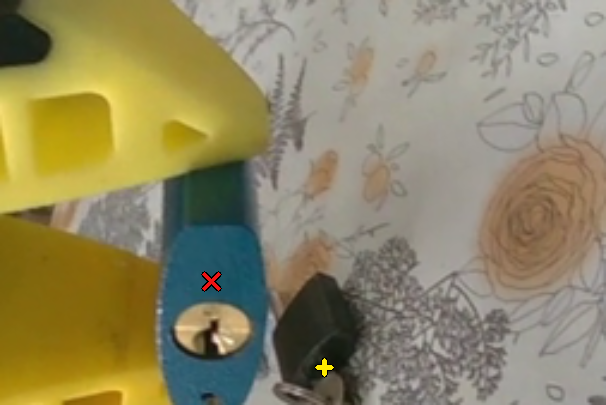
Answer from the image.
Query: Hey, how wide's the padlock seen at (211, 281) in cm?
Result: 1.4 cm
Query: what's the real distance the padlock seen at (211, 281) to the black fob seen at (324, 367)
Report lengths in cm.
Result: 15.2 cm
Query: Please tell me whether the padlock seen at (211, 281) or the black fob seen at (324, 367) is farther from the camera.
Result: the black fob
